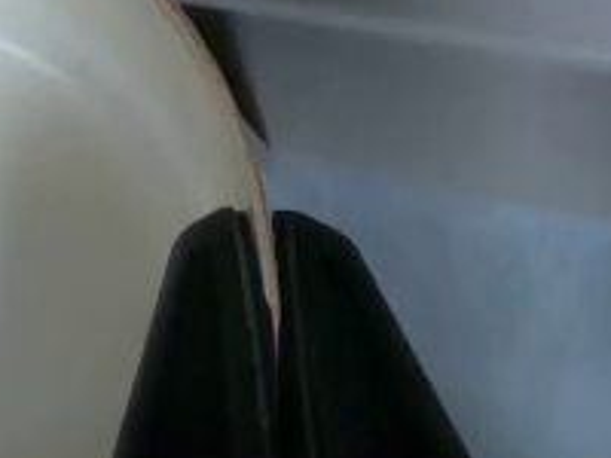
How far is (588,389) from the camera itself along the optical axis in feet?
2.67

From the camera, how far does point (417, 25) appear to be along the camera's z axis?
465 millimetres

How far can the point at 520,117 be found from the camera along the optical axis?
72.8cm

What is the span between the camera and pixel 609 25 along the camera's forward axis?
1.465 feet

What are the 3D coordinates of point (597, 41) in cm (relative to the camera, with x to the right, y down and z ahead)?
(12.2, -8.0, 44.6)

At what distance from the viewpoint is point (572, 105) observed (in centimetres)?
72.1

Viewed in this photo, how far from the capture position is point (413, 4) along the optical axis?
0.47 meters

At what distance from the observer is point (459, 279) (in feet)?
2.78

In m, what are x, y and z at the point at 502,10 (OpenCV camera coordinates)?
(0.085, -0.096, 0.457)

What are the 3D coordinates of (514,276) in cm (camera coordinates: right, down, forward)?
(16.8, 3.9, 84.0)

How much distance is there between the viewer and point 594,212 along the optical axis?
70.9 cm

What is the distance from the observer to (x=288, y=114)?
766 mm
